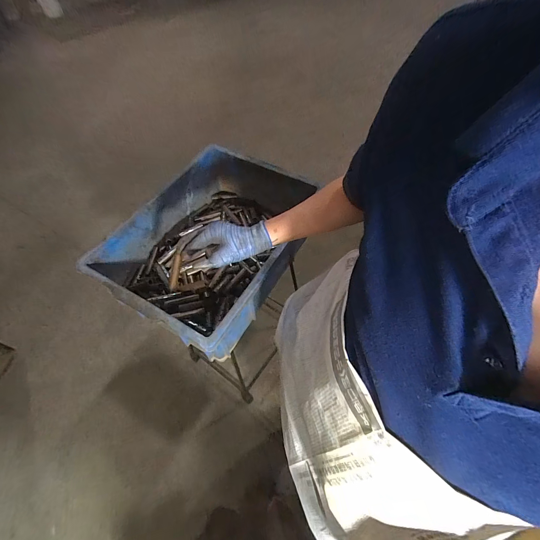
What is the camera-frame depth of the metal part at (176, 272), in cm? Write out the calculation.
Opposite edges: (177, 252), (172, 291)
Physical size across the line of sight: about 7.1 cm
Size in pixels = sqrt((177 - 172)^2 + (291 - 252)^2) = 39 px
Focal length: about 290 px
Distance = focal length * physical size / size in pixels = 290 * 7.1 / 39 = 52.8 cm
